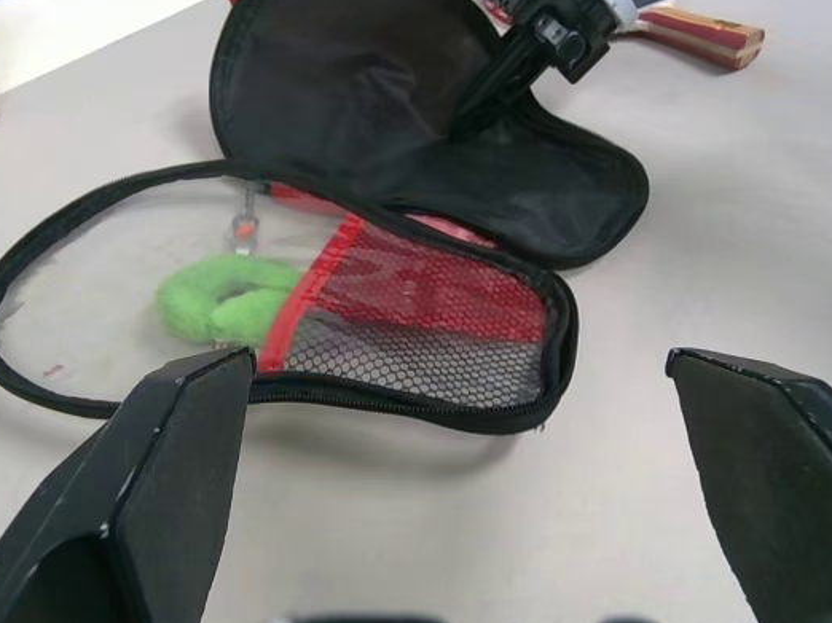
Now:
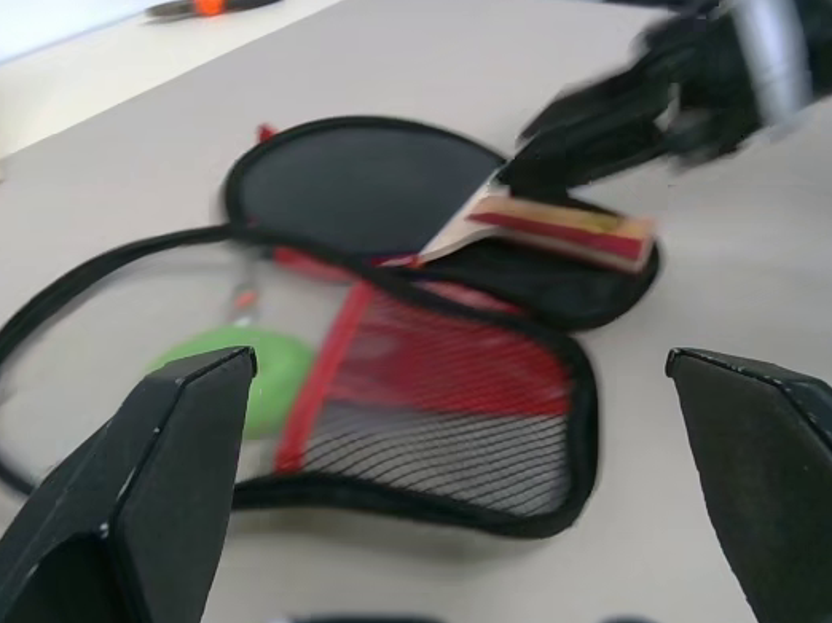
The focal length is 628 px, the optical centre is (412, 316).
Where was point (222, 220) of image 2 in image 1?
[218, 157]
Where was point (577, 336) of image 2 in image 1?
[561, 273]
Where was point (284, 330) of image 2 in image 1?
[280, 261]
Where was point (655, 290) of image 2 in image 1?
[640, 227]
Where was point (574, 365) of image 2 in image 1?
[555, 299]
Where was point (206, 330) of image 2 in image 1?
[204, 261]
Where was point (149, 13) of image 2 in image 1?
out of view
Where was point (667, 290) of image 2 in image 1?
[652, 228]
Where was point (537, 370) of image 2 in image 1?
[524, 300]
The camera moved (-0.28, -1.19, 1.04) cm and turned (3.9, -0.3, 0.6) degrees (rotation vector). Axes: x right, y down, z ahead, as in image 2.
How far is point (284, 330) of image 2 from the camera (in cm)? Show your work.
Match in image 1: (280, 261)
Lens distortion: small
With the camera's turn undone = (280, 261) rotated by (-3.9, 0.3, -0.6) degrees = (284, 305)
Disparity in y = 305 − 330 = -25 px
Pixels from centre = 305 − 316 = -11 px
Depth = (focal length × move down − pixels from centre × move ahead) ÷ disparity = (628 × (-1.19) − (-11) × 1.04) ÷ (-25) = (-747.32 − (-11.44)) ÷ (-25) = -735.88 ÷ (-25) = 29.4 cm
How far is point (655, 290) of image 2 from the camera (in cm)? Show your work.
Match in image 1: (640, 227)
Lens distortion: small
With the camera's turn undone = (640, 227) rotated by (-3.9, 0.3, -0.6) degrees = (641, 268)
Disparity in y = 268 − 290 = -22 px
Pixels from centre = 268 − 316 = -48 px
Depth = (focal length × move down − pixels from centre × move ahead) ÷ disparity = (628 × (-1.19) − (-48) × 1.04) ÷ (-22) = (-747.32 − (-49.92)) ÷ (-22) = -697.4 ÷ (-22) = 31.7 cm
